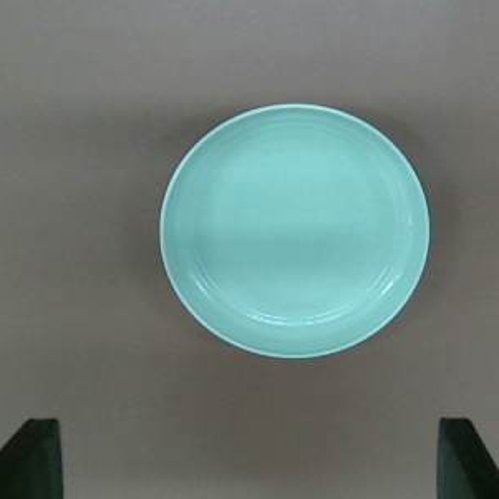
<question>What's the green plate's width in millimetres?</question>
<answer>about 196 mm</answer>
